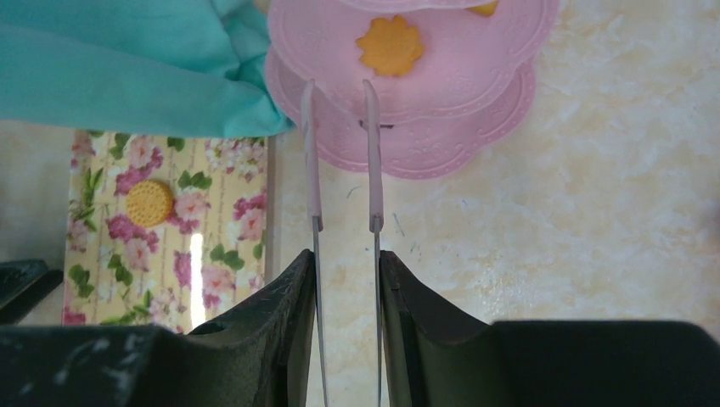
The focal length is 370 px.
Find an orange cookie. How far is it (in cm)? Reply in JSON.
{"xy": [149, 203], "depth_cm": 36.9}
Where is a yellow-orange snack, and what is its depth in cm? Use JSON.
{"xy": [390, 46], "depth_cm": 25.1}
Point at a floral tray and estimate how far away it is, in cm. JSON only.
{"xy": [163, 275], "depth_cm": 37.5}
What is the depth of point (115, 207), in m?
0.39
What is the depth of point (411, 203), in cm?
35.8
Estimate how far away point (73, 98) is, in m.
0.21
